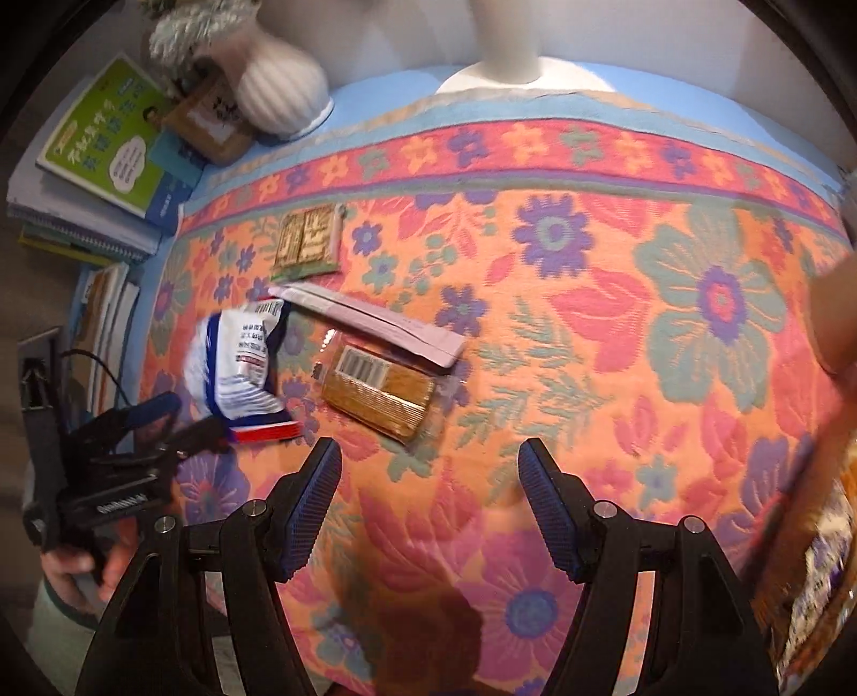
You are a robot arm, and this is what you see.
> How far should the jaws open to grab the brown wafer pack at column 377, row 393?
Just about 1.5 in.
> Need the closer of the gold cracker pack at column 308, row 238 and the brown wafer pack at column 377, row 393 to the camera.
The brown wafer pack is closer.
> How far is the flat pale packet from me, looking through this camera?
7.5 in.
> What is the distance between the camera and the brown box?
It's 9.8 in away.
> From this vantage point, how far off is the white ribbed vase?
Looks like 8.4 in.
